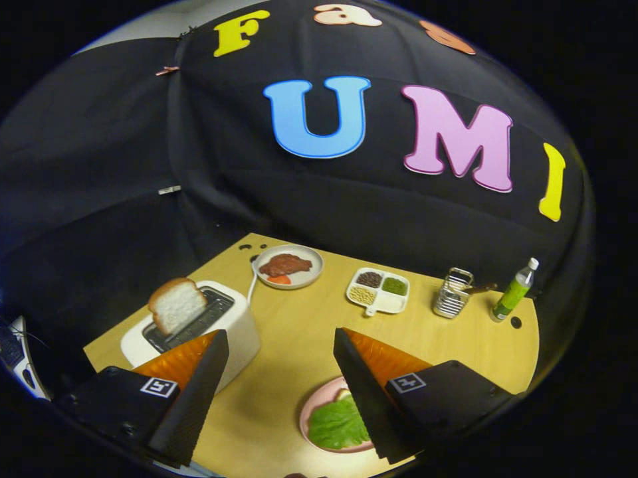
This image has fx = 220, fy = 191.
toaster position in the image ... 224,318
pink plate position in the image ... 317,401
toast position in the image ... 177,305
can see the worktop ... yes
